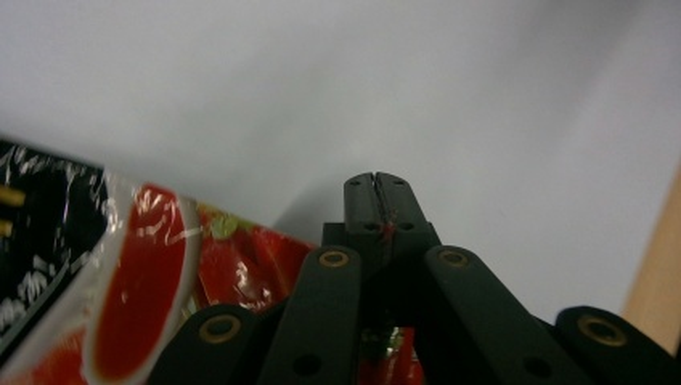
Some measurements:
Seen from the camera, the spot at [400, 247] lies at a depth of 0.079 m.
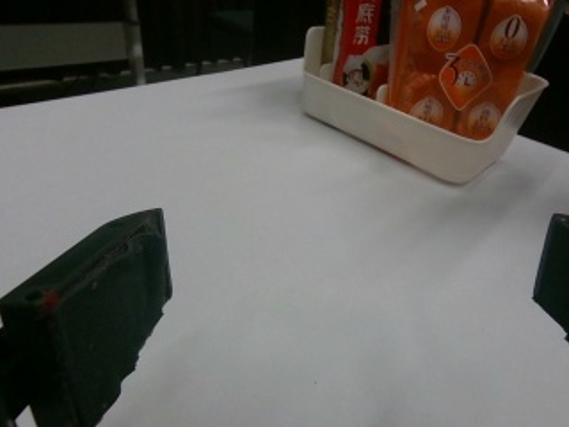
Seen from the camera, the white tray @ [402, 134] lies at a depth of 0.369 m.
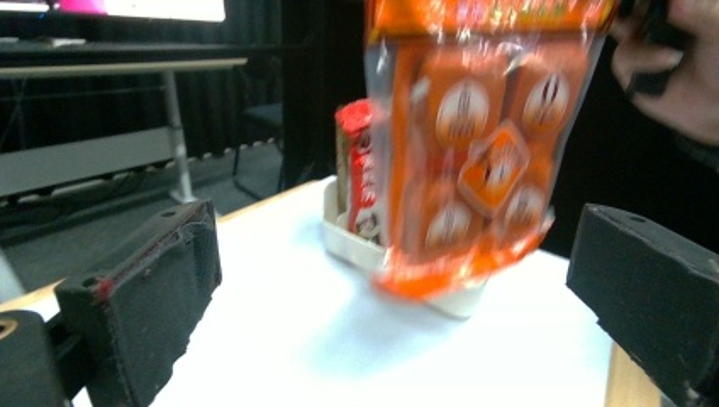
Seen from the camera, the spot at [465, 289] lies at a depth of 0.378 m.
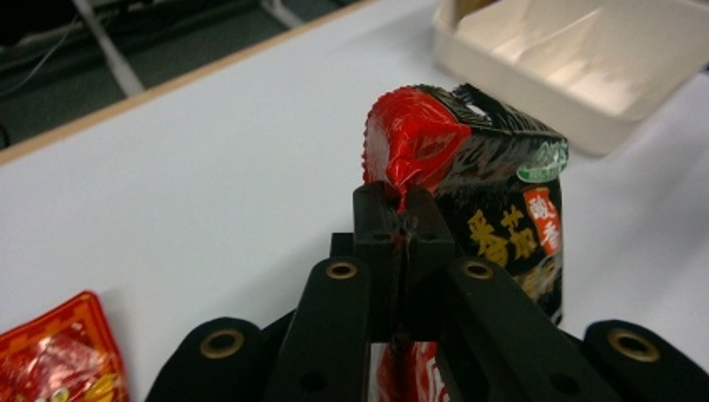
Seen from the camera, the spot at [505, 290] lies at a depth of 0.066 m.
